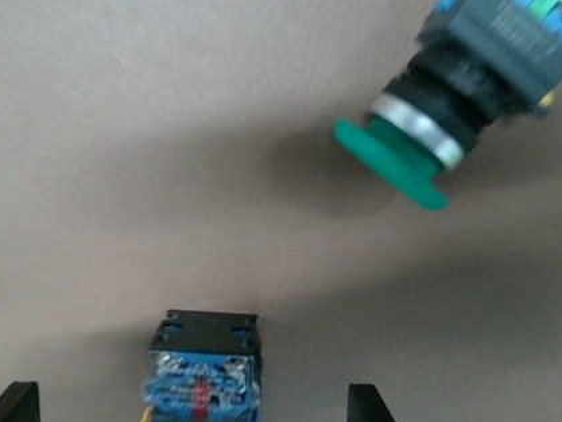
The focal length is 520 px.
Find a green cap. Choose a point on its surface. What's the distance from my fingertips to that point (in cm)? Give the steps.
Where the fingertips would meet: pixel (195, 394), depth: about 16.4 cm
Green cap: pixel (380, 144), depth: about 13.8 cm
Forward = object depth - fingertip depth = 13.8 - 16.4 = -2.6 cm
Right of the fingertips: about 5.1 cm
Down from the fingertips: about -7.6 cm
Distance = sqrt(forward^2 + right^2 + down^2) = sqrt((-2.6)^2 + 5.1^2 + (-7.6)^2) = 9.5 cm
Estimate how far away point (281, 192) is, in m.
0.17
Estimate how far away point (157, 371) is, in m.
0.17
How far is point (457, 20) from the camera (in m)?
0.13
